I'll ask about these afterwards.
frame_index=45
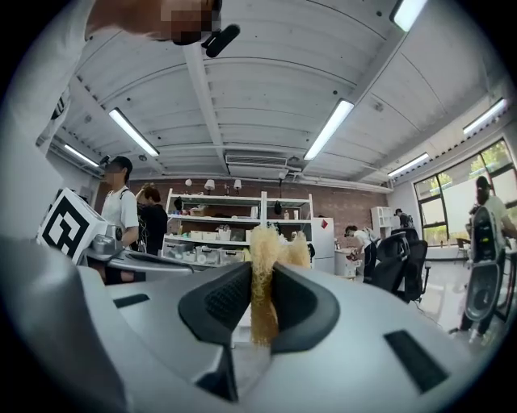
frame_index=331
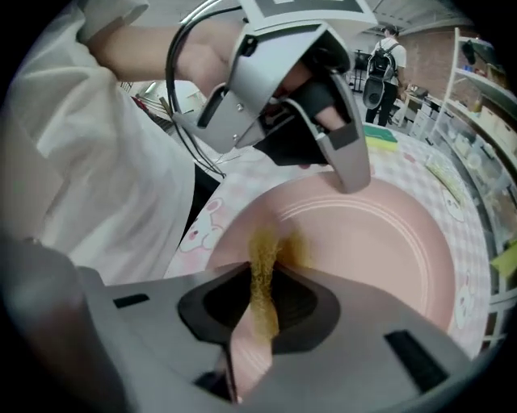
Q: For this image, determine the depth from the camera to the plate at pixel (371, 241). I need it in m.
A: 0.1 metres
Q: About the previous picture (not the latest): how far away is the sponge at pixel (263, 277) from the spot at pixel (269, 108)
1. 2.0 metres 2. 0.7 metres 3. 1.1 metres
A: 1
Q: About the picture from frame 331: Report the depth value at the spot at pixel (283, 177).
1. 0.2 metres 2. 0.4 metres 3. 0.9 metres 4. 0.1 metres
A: 1
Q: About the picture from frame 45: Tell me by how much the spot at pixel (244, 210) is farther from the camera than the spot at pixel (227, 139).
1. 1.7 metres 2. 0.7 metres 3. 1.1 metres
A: 2
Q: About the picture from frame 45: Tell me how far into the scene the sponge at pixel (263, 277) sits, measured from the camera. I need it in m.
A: 0.1 metres
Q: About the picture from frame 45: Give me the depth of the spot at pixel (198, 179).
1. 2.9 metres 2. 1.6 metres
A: 1
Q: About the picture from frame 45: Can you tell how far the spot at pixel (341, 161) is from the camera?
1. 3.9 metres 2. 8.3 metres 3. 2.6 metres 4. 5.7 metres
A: 3
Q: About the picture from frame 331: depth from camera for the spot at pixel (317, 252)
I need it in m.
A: 0.1 metres
